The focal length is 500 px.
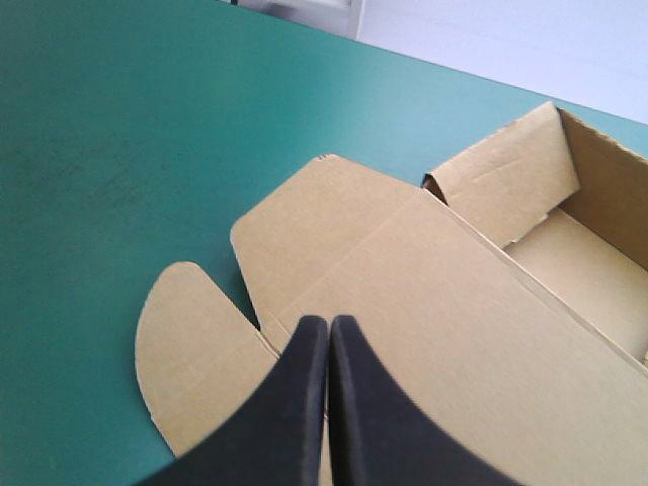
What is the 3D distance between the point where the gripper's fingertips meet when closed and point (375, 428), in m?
0.05

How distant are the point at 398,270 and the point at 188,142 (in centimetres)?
30.3

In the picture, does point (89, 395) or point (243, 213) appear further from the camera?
point (243, 213)

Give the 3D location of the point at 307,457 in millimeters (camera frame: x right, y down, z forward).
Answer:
(-2, 31, 65)

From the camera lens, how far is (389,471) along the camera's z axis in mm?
62

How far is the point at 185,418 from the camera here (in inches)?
14.38

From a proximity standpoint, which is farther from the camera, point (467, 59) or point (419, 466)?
point (467, 59)

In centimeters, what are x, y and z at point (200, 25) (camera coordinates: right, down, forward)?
(-17.4, -27.6, 71.8)

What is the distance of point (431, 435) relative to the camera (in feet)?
0.24

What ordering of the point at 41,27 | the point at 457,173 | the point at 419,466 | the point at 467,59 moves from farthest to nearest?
the point at 467,59 → the point at 41,27 → the point at 457,173 → the point at 419,466

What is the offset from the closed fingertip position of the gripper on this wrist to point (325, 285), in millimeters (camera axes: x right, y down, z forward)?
(1, 19, 266)

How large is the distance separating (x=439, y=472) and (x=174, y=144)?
541 mm

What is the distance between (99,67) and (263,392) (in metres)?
0.65

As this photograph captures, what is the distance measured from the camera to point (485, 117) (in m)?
0.65

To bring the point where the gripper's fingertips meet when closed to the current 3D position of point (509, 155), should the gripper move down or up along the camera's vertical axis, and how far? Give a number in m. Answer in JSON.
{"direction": "up", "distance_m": 0.091}

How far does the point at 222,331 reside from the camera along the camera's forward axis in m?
0.39

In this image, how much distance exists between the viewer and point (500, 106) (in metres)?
0.67

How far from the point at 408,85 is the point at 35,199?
0.47 m

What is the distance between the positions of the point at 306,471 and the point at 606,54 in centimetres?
95.9

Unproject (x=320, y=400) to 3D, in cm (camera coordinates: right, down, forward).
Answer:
(0.0, 3.1, 8.5)

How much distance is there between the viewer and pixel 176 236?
47.8cm

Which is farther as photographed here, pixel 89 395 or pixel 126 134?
pixel 126 134

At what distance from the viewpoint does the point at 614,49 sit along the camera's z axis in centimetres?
85.0

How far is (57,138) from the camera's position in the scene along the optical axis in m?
0.55

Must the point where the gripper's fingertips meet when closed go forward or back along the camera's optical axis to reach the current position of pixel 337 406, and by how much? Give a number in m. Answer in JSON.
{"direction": "back", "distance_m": 0.031}

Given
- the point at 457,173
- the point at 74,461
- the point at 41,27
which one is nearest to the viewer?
the point at 74,461

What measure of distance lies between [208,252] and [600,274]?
389 millimetres
